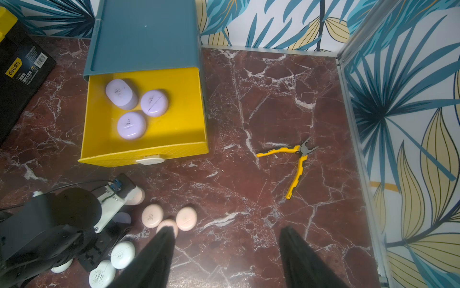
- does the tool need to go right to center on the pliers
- yes
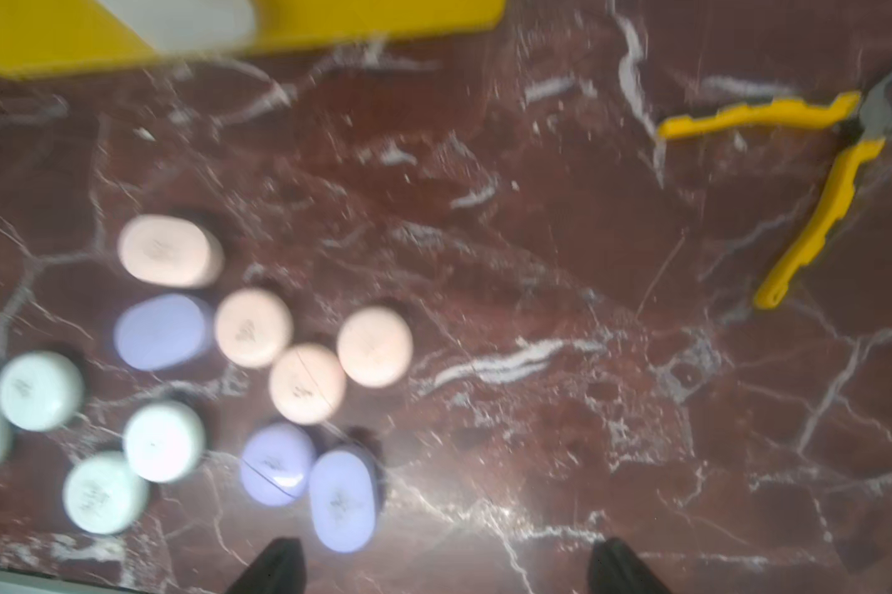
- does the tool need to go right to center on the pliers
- yes
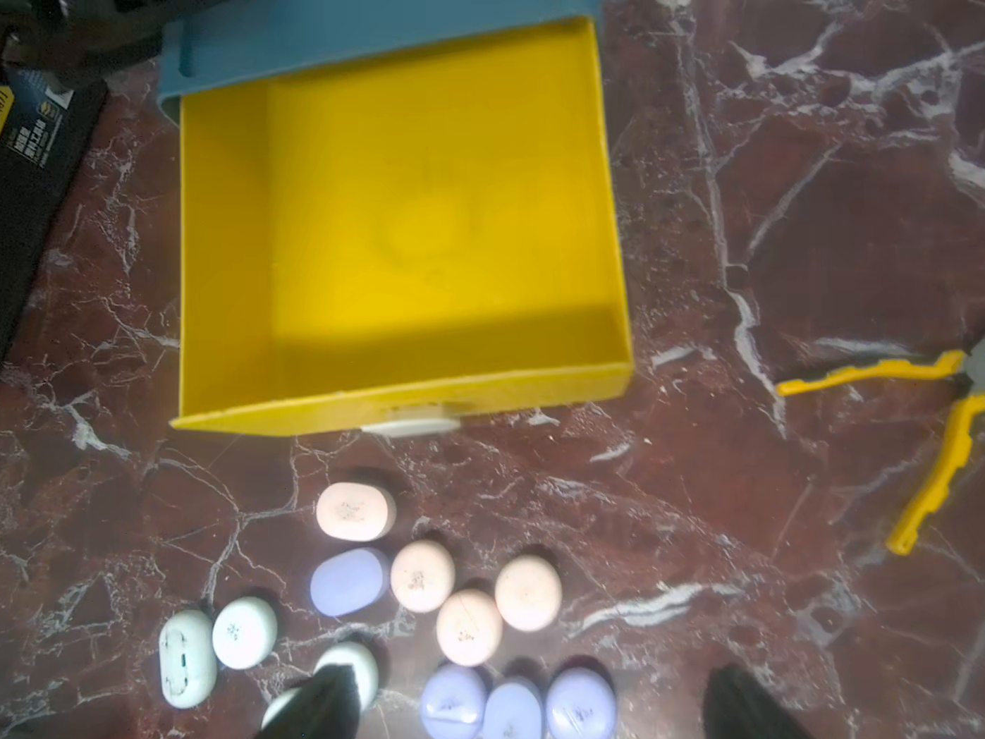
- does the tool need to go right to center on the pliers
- yes
